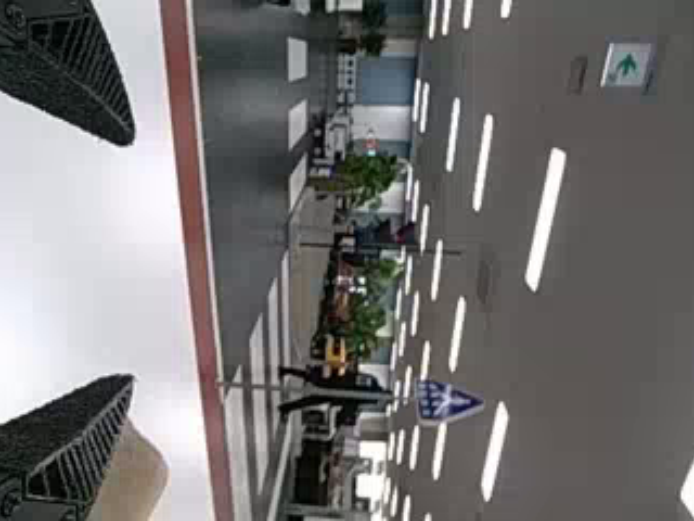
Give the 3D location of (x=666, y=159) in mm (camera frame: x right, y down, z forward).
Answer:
(1731, -548, 2633)

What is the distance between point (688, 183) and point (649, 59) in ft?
2.576

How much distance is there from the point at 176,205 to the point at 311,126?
28.322 ft

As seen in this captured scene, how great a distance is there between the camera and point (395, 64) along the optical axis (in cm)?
1382.7

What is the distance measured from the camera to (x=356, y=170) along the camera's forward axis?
956.2cm

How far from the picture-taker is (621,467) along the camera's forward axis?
2903mm

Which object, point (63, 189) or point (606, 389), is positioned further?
point (606, 389)

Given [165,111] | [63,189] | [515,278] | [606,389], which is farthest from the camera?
[515,278]

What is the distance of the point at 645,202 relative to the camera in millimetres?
2801

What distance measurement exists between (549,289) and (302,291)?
508.1 centimetres

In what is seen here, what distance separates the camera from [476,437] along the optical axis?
5882mm

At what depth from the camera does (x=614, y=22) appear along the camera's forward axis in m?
3.236

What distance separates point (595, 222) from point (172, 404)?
3384mm

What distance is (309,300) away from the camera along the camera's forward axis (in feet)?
30.200

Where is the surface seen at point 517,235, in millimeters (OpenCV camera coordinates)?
(1766, -261, 5010)

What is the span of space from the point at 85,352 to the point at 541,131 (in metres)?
4.752

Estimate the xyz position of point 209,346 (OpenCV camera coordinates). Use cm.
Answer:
(-106.8, 66.3, 357.5)

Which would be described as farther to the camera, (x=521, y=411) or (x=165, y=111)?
(x=521, y=411)

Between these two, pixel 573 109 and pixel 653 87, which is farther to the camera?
pixel 573 109

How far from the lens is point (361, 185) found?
9.293 metres

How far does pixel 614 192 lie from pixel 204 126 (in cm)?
279.6

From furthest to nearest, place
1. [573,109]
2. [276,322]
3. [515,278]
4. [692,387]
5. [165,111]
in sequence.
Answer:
[276,322], [515,278], [573,109], [692,387], [165,111]

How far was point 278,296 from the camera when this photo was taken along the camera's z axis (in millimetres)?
6283
